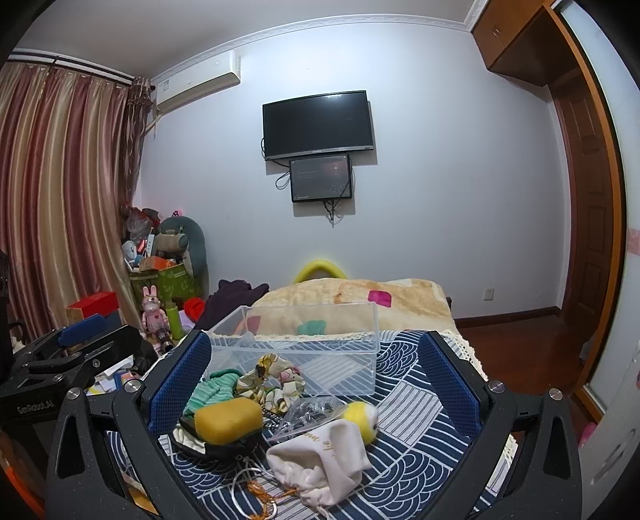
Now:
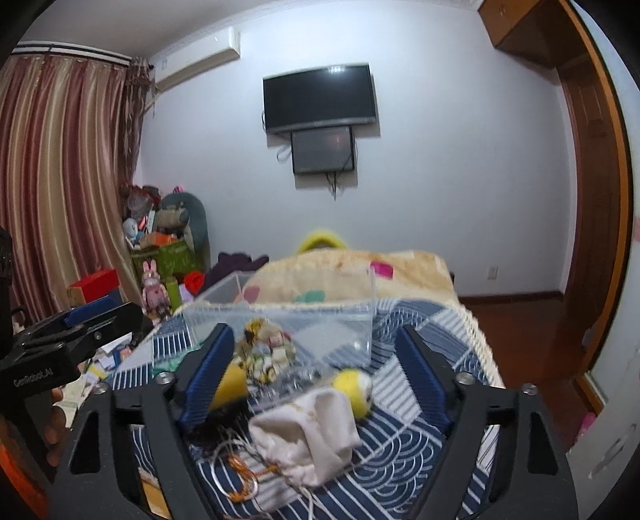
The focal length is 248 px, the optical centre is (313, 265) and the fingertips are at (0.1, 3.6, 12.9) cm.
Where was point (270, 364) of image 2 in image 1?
[281, 396]
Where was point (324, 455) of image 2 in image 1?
[339, 478]
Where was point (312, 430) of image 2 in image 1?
[328, 457]
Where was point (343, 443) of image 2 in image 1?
[356, 467]
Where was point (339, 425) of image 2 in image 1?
[352, 451]
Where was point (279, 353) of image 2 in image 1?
[289, 386]
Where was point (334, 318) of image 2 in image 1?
[339, 352]
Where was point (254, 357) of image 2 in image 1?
[265, 390]
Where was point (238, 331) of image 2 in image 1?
[246, 363]
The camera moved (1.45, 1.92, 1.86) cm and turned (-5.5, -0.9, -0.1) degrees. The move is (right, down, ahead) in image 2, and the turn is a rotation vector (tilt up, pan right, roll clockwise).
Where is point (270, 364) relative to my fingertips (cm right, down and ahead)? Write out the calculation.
In image 1: (281, 396)
Lens distortion: noticeable, but triangulation still works here
Corrected for the turn = (281, 396) rotated by (5.5, 0.9, 0.1) degrees = (286, 367)
Disparity in x = 286 − 270 = 16 px
Pixels from centre = 286 − 313 = -27 px
Depth = (focal length × move right − pixels from centre × move ahead) / disparity = (248 × 1.45 − (-27) × 1.86) / 16 = (359.6 − (-50.22)) / 16 = 409.82 / 16 = 25.6 cm
Right of the camera ≈ -4.8 cm
Down from the camera ≈ 10.9 cm
From the fingertips = (right, down, depth) − fingertips = (-4.8, 10.9, 25.6) − (0.1, 3.6, 12.9) = (-4.9, 7.3, 12.7) cm
Is that point where the fingertips would close? no
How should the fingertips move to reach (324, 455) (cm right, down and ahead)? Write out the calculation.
In image 1: (339, 478)
Lens distortion: too large to triangulate
Depth ≈ 13.5 cm
Right of the camera ≈ 0.7 cm
Down from the camera ≈ 13.2 cm
From the fingertips = (right, down, depth) − fingertips = (0.7, 13.2, 13.5) − (0.1, 3.6, 12.9) = (0.6, 9.6, 0.6) cm
Is that point where the fingertips would close? no
